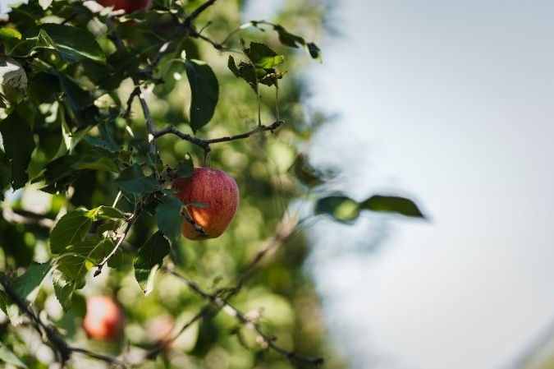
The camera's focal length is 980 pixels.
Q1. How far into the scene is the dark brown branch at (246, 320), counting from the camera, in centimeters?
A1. I'd say 111.6 centimeters.

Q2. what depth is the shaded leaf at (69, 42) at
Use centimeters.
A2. The depth is 90.2 centimeters.

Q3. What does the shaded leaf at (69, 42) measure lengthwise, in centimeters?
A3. It's 7.3 centimeters long.

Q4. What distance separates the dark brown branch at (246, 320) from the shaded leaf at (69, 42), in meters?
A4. That's roughly 0.391 meters.

